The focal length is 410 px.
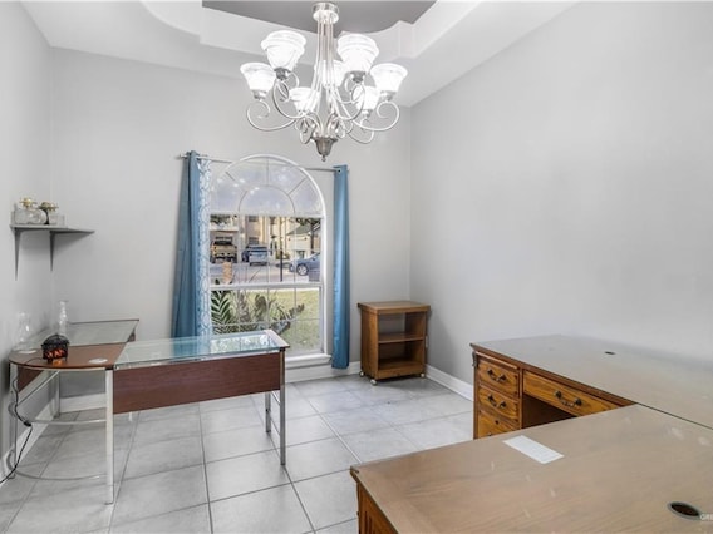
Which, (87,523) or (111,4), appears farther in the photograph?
(111,4)

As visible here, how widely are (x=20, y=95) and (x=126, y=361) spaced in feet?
6.55

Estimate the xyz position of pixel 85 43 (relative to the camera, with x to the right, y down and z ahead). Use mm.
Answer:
(-2186, -1816, 3394)

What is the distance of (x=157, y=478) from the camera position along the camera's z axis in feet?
8.27

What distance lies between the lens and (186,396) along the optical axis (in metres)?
2.44

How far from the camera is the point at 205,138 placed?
154 inches

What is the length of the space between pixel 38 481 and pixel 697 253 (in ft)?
12.7

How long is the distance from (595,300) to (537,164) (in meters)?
1.09

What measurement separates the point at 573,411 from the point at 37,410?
3698 mm

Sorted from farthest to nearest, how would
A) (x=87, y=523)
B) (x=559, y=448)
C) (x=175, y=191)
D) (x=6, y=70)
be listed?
(x=175, y=191) → (x=6, y=70) → (x=87, y=523) → (x=559, y=448)

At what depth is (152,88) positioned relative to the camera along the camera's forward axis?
12.3 feet

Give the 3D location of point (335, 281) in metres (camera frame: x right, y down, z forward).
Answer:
(-0.22, 0.15, 4.42)

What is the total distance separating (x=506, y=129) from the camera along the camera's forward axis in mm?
3318

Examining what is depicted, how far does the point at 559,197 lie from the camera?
2839 millimetres

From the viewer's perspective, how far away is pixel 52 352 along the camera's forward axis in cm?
243

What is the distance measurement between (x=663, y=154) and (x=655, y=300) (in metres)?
0.80

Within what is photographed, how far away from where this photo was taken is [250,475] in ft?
8.31

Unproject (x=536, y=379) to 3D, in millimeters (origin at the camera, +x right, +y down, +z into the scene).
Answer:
(912, 568, 2040)

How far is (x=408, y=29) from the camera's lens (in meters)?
3.42

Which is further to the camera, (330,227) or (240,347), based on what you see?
(330,227)

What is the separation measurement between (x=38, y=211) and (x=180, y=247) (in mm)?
1114

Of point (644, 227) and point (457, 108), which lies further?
point (457, 108)

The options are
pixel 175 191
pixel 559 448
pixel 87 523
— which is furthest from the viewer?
pixel 175 191
